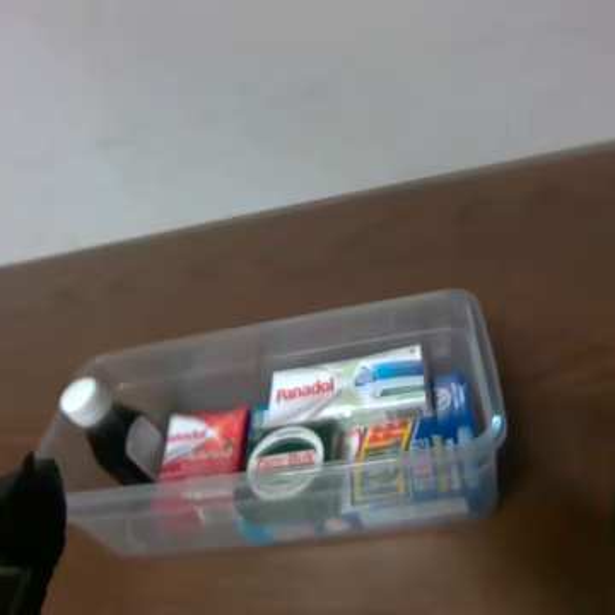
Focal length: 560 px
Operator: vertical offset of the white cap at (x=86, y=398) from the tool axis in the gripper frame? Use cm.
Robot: 15.4 cm down
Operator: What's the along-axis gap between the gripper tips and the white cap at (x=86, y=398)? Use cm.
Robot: 25.9 cm
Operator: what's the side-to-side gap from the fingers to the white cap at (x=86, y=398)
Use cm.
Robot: 18.1 cm left
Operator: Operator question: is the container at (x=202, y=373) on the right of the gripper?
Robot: no
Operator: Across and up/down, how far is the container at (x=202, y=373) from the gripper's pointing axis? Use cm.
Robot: 11.3 cm left, then 17.0 cm down
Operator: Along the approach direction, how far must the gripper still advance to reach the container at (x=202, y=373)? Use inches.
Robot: 12.6 in
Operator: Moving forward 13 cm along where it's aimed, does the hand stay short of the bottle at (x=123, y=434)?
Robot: yes
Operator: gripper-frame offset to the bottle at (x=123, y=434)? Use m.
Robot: 0.163 m left, then 0.193 m down, then 0.268 m forward
